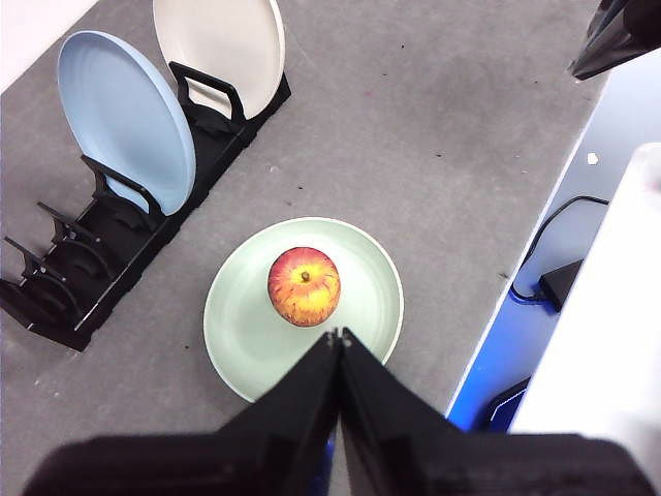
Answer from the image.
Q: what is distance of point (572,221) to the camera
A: ~129.9 cm
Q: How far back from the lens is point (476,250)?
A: ~48.5 cm
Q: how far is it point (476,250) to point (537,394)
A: ~14.8 cm
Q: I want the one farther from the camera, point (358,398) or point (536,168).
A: point (536,168)
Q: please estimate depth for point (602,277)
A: ~44.8 cm
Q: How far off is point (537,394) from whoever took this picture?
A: ~41.5 cm
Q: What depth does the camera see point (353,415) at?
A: ~9.7 cm
